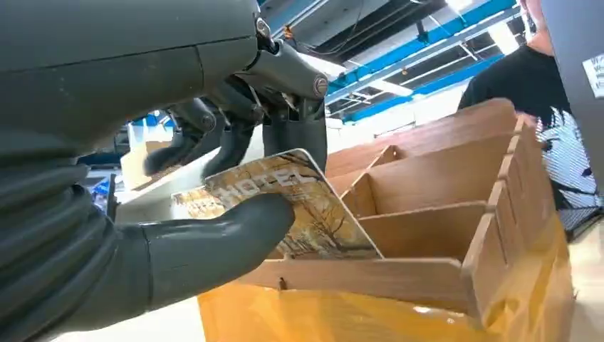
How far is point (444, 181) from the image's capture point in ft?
0.600

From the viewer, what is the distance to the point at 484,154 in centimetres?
16.7

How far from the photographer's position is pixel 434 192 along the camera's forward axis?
0.618ft

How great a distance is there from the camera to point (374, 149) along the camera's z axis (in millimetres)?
272

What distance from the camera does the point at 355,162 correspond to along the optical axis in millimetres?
288

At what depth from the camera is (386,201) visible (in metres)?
0.212

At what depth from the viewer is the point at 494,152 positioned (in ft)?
0.536

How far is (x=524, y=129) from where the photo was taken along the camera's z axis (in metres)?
0.152

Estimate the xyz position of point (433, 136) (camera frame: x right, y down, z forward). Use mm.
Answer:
(93, -30, 231)

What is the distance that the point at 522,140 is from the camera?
0.474 ft
